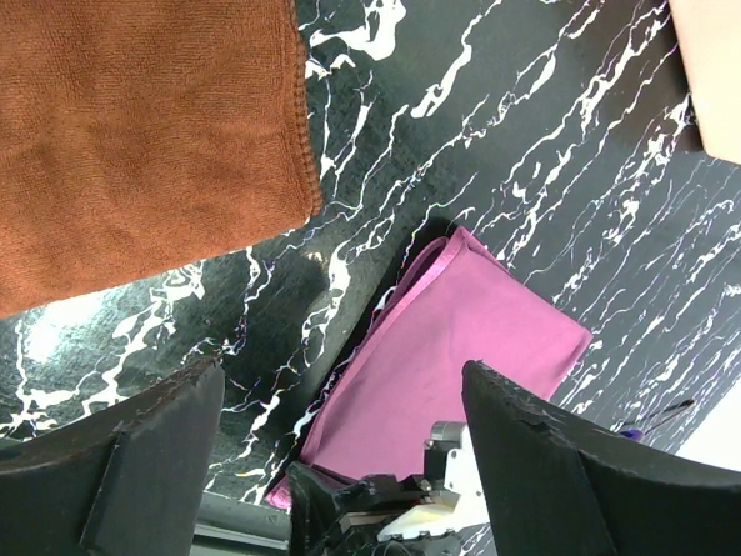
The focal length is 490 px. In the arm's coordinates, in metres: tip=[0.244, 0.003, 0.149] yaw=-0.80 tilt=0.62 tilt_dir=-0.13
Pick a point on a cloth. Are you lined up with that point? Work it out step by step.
Cloth: at (129, 134)
Spot straight below the gripper: (230, 243)
Gap right in the picture ≈ -0.037 m
Gap up in the picture ≈ 0.054 m
Picture right, in the arm's axes = (cos(yaw), sin(yaw)) = (cos(-0.80), sin(-0.80)) = (0.697, -0.717)
Picture up, in the arm's axes = (-sin(yaw), cos(yaw)) = (0.717, 0.697)
Move = gap right × picture right + gap up × picture up = -0.037 × (0.697, -0.717) + 0.054 × (0.717, 0.697) = (0.013, 0.064) m
Goal = tip + move = (0.244, 0.003) + (0.013, 0.064) = (0.257, 0.067) m
Length of the move = √(0.013² + 0.064²) = 0.065 m
Lined up (within 0.02 m)? 0.065 ≥ 0.02, so no
